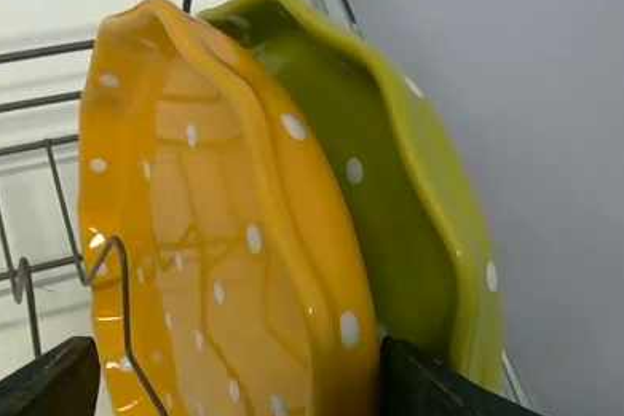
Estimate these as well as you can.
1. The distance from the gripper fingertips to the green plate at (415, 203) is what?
About 54 mm.
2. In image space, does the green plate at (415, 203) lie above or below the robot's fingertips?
Above.
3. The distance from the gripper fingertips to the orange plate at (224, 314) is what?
About 29 mm.
